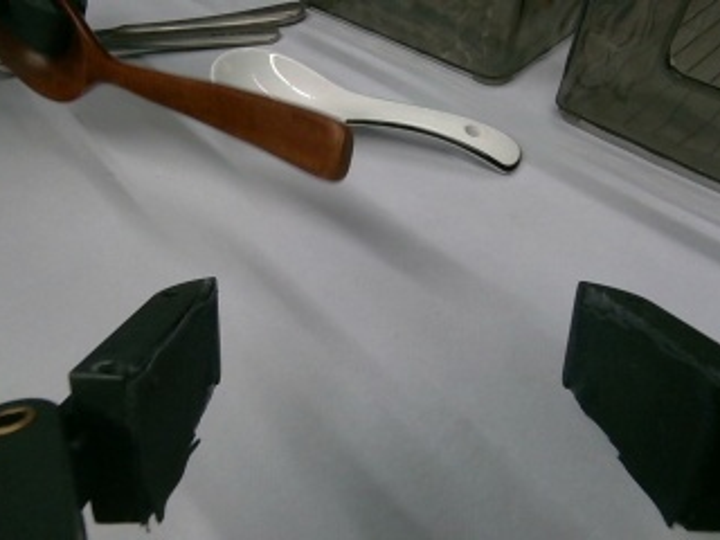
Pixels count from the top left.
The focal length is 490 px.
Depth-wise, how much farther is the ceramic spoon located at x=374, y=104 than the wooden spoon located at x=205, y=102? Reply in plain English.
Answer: 49 mm.
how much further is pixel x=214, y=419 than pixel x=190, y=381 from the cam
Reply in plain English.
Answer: It's 57 mm farther away.
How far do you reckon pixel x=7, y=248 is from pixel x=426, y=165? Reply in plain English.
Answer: Roughly 167 mm in a straight line.
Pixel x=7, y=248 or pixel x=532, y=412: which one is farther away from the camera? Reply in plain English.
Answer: My answer is pixel x=7, y=248.
